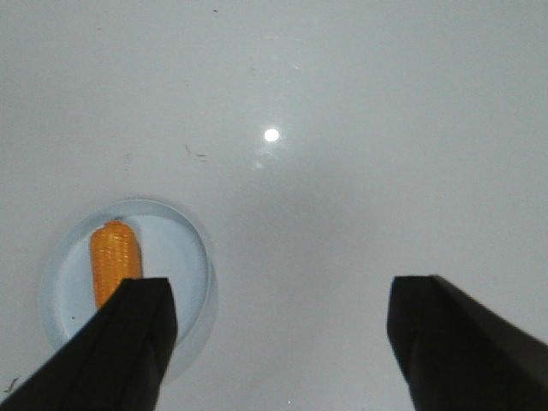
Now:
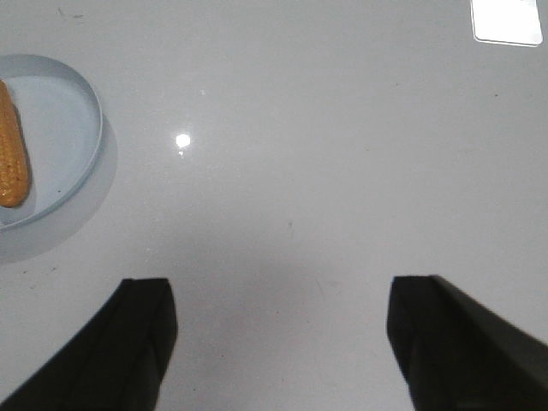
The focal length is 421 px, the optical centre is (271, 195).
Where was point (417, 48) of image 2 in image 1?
[527, 240]
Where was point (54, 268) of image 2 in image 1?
out of view
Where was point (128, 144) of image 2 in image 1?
[229, 301]
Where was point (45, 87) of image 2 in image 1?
[165, 228]
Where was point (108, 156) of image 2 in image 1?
[210, 310]
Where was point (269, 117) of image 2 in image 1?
[360, 296]
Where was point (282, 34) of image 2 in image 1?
[386, 202]
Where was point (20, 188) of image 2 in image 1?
hidden
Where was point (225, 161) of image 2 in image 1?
[312, 337]
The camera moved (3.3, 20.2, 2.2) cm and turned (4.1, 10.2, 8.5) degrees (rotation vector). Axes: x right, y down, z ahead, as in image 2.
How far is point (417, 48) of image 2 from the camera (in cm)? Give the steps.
In image 1: (527, 240)
Lens distortion: small
Corrected for the turn = (527, 240) rotated by (-4.1, -10.2, -8.5) degrees = (441, 235)
Shift in y = 235 - 48 = 187 px
Pixels from centre = 235 - 195 = 40 px
Depth = (focal length * move down - pixels from centre * move ahead) / shift = (421 * 20.2 - 40 * 2.2) / 187 = (8504.2 - 88) / 187 = 8416.2 / 187 = 45.0 cm
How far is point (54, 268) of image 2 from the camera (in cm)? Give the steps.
In image 1: out of view, so can't triangulate
Estimated depth: about 35.3 cm
